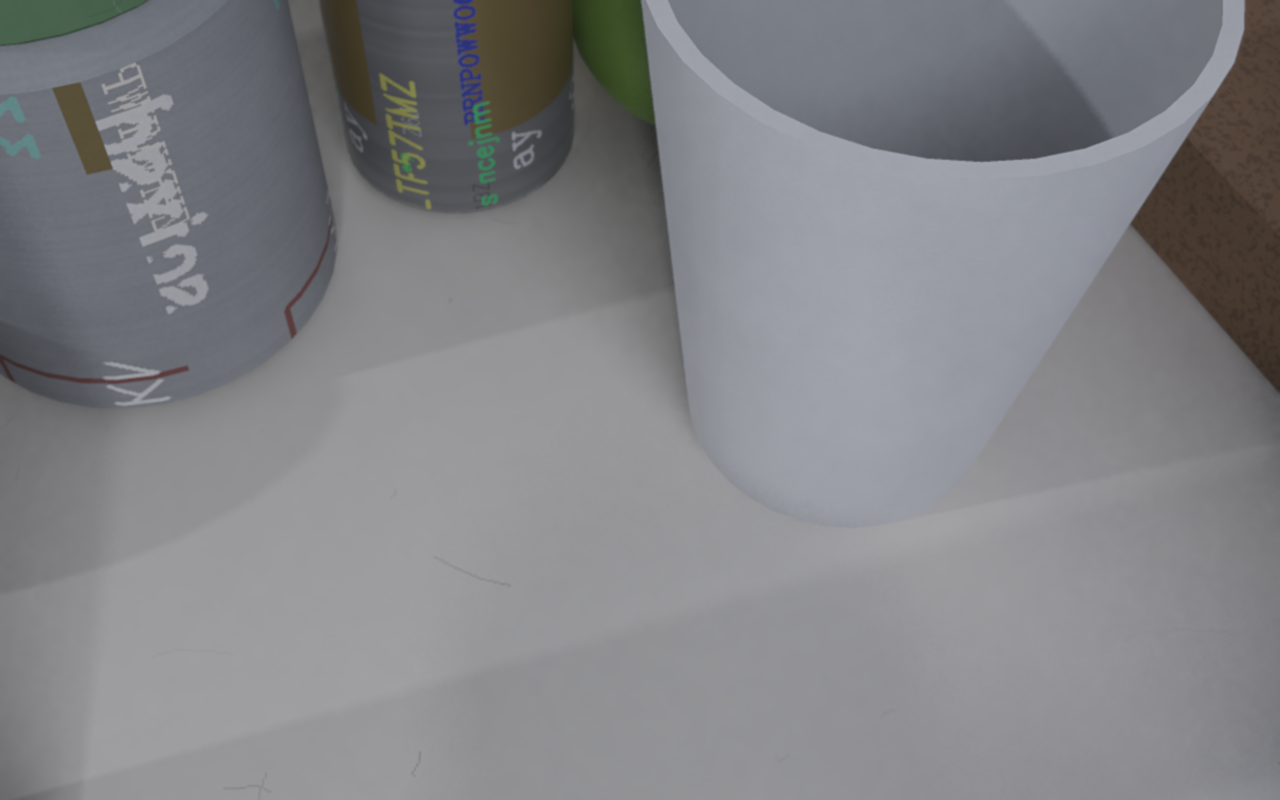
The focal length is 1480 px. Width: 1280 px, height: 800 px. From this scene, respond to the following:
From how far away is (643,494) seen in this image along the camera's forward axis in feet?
0.957

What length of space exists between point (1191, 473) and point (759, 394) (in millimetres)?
101

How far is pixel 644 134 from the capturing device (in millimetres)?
350

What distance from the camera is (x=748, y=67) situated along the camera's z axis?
0.879 ft

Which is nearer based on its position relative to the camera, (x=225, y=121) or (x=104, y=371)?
(x=225, y=121)

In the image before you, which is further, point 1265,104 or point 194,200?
point 1265,104

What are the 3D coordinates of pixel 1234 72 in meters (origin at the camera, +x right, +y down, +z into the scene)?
(0.128, -0.071, 0.319)

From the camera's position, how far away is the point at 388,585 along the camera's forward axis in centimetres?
27.9

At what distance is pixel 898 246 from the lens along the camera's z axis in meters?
0.205

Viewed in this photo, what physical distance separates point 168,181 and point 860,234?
0.121m

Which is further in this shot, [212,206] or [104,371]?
[104,371]

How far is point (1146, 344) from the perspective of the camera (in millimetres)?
317

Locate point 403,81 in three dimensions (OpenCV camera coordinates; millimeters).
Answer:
(-48, -64, 297)

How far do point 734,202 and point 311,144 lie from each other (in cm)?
11.1

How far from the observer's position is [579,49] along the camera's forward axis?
0.332 m

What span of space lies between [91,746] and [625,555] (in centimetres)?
10.2

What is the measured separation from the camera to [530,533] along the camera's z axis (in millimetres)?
286

